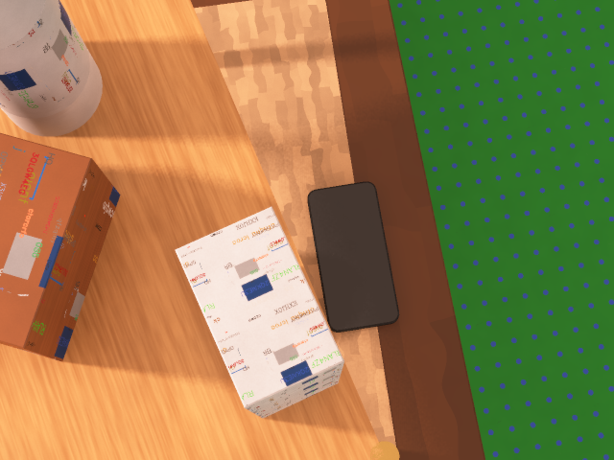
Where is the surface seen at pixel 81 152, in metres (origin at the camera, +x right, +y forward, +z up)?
(-0.167, 0.693, 0.057)

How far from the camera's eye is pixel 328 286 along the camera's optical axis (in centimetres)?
98.8

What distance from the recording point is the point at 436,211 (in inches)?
68.05

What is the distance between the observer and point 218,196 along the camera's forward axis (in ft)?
2.25

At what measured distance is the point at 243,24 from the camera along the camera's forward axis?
3.501ft

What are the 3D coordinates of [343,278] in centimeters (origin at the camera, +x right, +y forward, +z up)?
(3.9, 99.0, -5.1)

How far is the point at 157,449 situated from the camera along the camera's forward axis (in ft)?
2.11

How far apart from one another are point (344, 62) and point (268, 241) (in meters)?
0.59

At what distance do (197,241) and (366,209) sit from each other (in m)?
0.52

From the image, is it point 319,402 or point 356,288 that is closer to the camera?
point 319,402

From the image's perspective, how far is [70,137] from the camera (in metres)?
0.70

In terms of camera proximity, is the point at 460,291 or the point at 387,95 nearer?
the point at 387,95

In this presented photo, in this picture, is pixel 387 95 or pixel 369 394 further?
pixel 387 95

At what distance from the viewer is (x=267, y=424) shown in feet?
2.12

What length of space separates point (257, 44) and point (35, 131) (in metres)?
0.42

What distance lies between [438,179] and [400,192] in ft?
2.42

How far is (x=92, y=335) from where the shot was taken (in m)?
0.66
